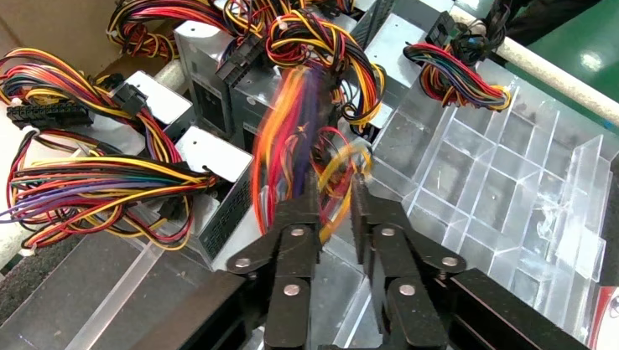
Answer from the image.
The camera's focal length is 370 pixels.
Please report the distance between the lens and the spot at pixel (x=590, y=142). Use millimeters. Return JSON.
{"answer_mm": 603}

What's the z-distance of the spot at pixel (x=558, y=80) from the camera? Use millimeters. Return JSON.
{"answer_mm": 571}

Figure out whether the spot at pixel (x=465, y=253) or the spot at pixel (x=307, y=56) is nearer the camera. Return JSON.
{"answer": "spot at pixel (x=307, y=56)"}

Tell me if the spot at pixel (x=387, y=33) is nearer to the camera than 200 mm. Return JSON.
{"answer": false}

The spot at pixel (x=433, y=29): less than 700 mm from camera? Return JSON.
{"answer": true}

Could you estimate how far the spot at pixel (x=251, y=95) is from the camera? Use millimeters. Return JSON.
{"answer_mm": 352}

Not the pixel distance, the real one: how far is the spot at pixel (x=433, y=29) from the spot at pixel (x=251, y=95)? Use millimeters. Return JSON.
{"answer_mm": 224}

